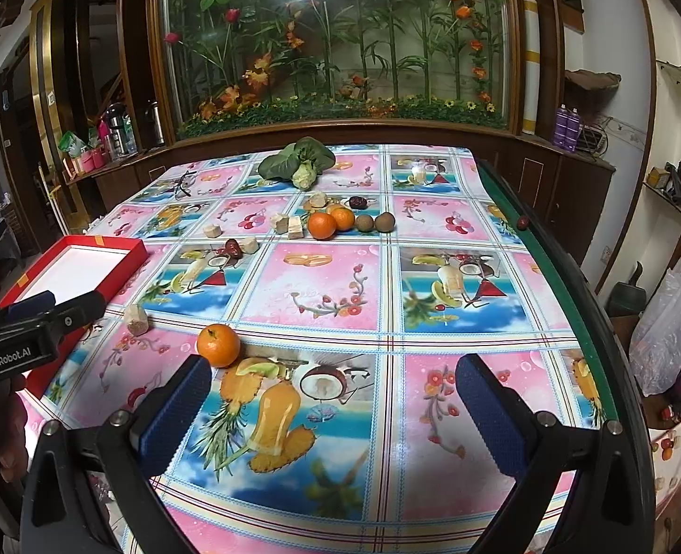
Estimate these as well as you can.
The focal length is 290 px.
Depth-wise, of the point at <288, 408> and the point at <228, 254>, the nearer is the point at <288, 408>.
The distance from the camera to the point at <208, 213> is 0.421 m.
In this photo, of the point at <274, 375> and the point at <101, 192>, the more distant one is the point at <101, 192>.
